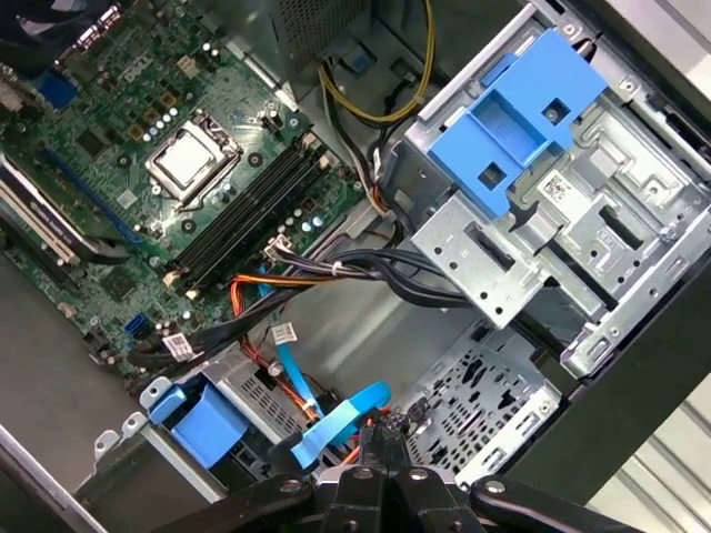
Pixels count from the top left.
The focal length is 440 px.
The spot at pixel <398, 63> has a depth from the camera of 0.365 m.
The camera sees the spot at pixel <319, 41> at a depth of 0.312 m.
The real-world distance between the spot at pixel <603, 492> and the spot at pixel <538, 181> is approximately 0.311 m.
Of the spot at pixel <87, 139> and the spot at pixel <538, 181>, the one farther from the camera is the spot at pixel <87, 139>.
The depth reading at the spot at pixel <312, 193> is 0.352 m.
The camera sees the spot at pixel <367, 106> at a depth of 0.365 m.
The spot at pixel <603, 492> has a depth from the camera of 0.372 m.
